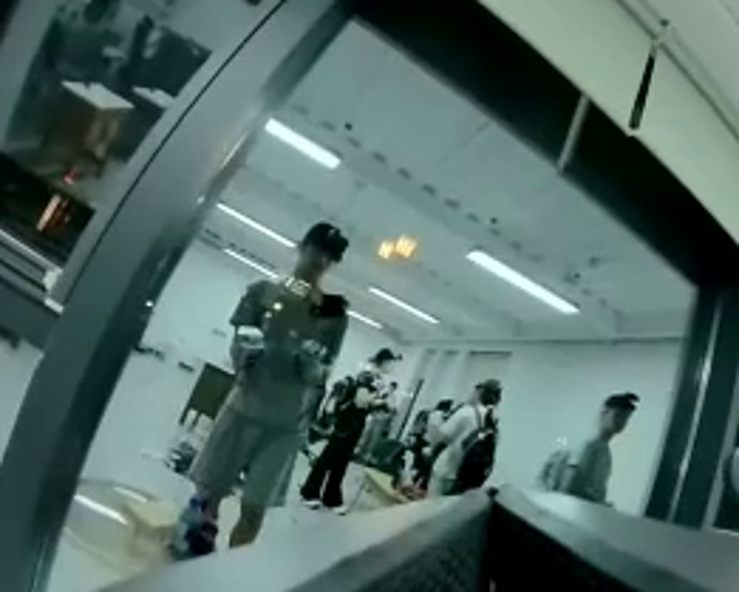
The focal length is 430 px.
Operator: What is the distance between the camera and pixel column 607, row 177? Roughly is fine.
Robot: 1.20 m or so.
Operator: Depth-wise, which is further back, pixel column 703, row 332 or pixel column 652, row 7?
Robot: The more distant is pixel column 703, row 332.
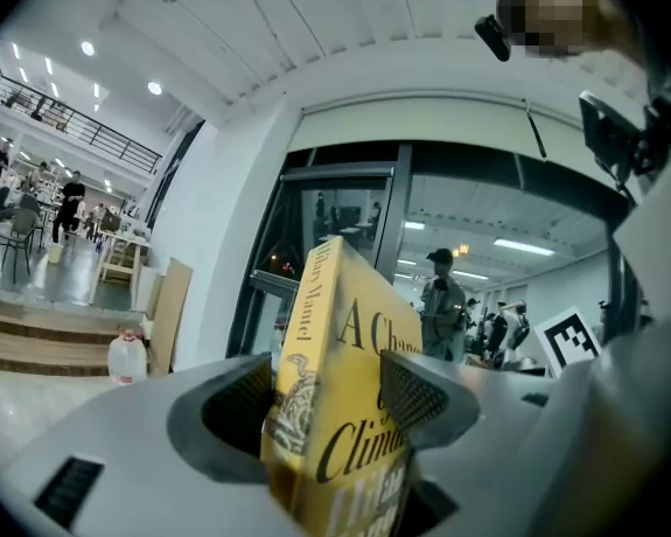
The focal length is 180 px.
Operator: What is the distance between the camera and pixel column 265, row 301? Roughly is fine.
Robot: 1.29 m or so.
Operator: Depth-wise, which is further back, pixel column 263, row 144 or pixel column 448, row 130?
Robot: The more distant is pixel column 263, row 144.
